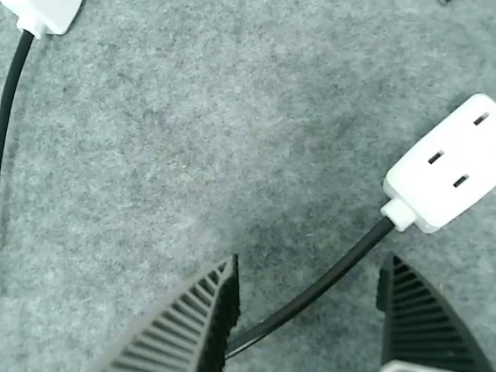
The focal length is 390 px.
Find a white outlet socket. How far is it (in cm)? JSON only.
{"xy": [461, 161], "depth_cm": 14.4}
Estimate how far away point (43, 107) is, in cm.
20.5
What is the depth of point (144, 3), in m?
0.213
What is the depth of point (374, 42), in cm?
18.6
